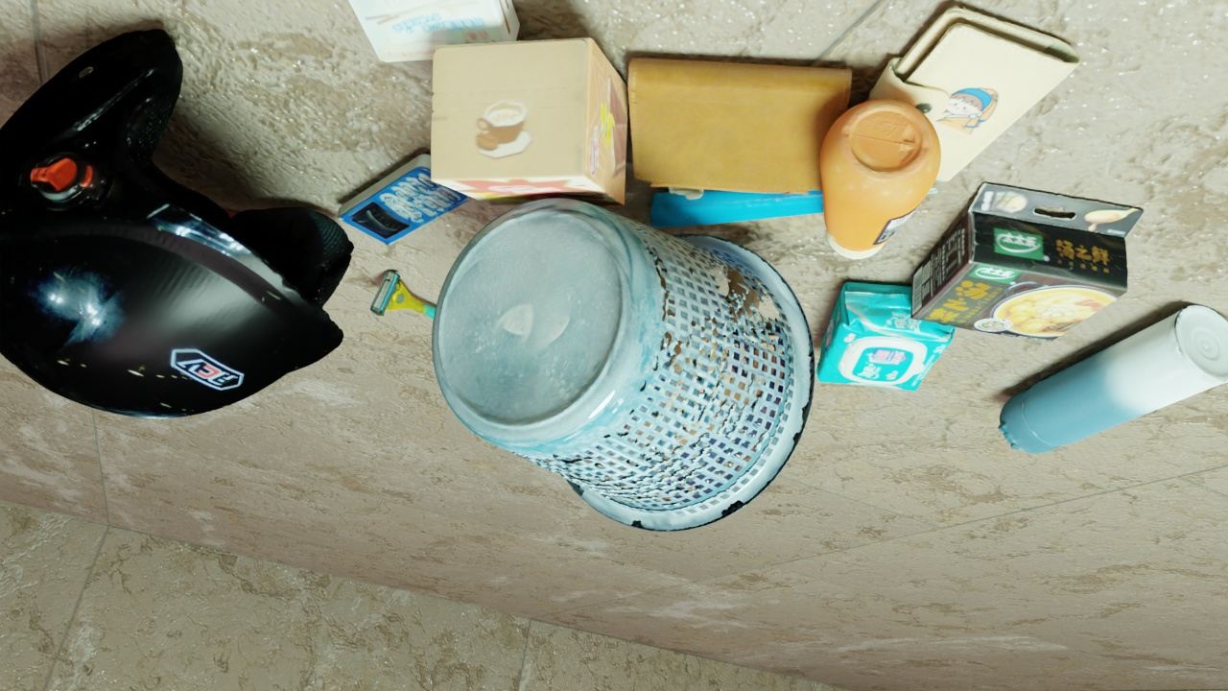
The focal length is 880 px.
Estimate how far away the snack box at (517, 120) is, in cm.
52.3
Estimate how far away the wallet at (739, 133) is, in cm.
55.8
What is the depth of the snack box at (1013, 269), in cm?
63.8
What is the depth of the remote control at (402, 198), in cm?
68.7
